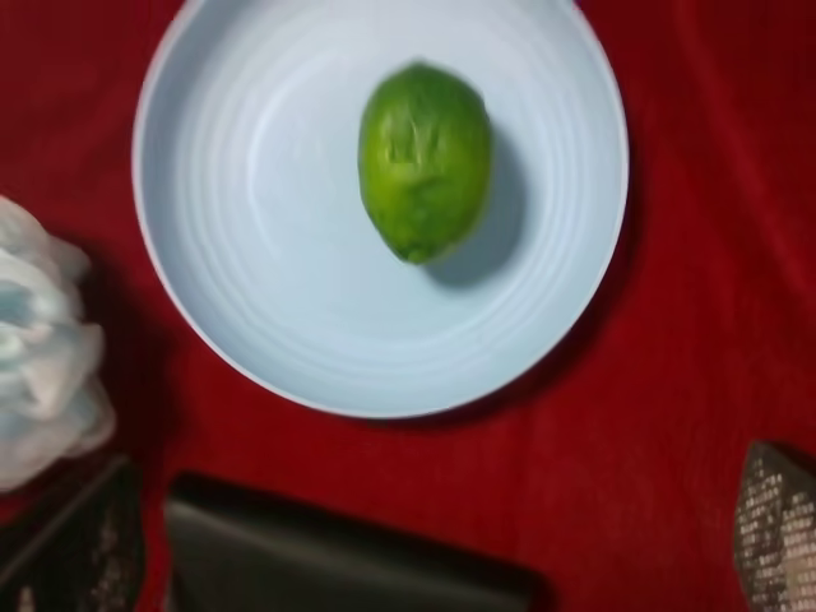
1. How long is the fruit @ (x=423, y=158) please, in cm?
8.6 cm
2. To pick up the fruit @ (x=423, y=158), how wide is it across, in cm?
5.7 cm
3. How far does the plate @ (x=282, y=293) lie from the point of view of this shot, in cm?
38.2 cm
